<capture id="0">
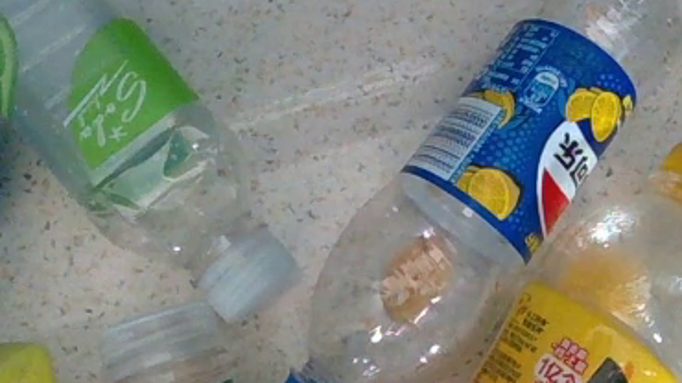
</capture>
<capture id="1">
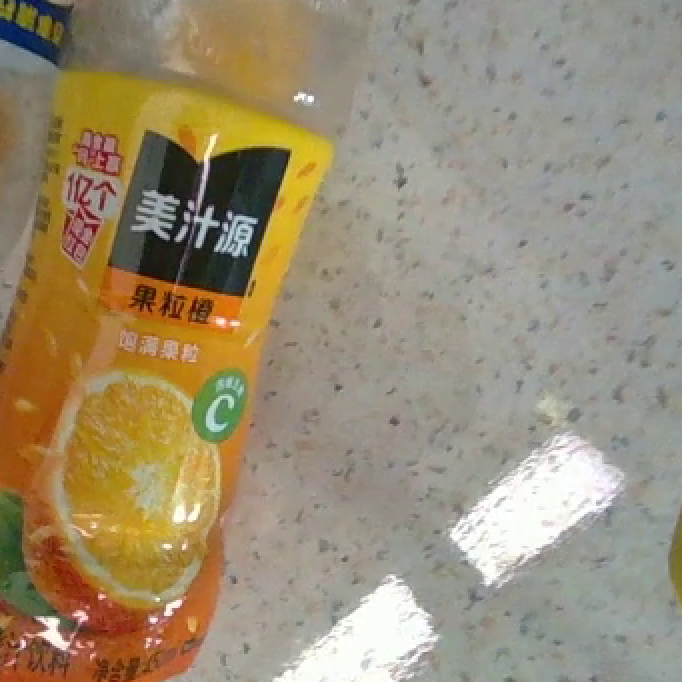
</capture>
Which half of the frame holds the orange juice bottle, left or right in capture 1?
left
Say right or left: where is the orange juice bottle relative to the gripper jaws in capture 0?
right
